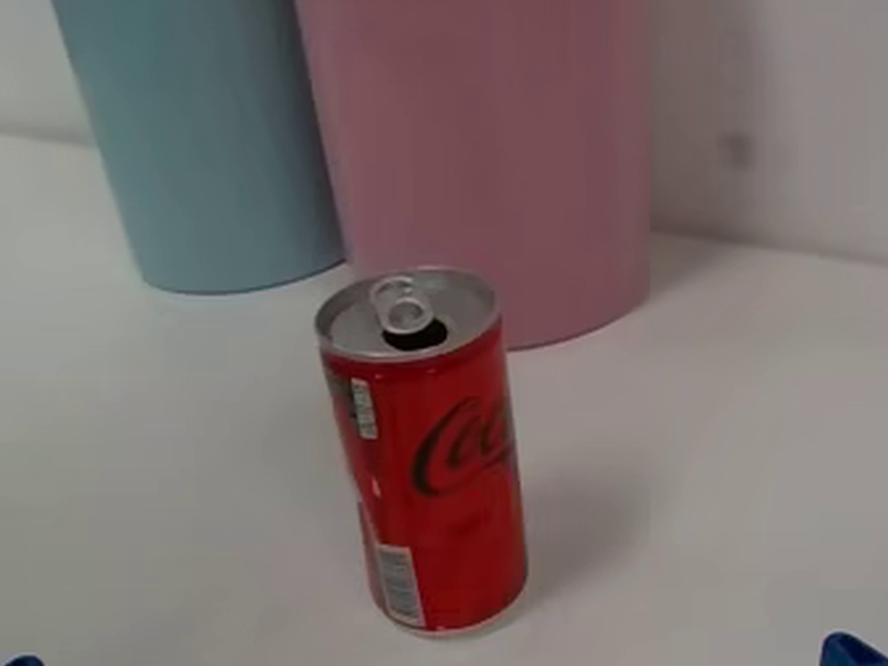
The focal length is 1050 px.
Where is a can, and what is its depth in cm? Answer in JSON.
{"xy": [418, 389], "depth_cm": 27.8}
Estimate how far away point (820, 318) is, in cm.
46.5
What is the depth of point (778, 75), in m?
0.486
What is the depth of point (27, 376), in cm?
51.4
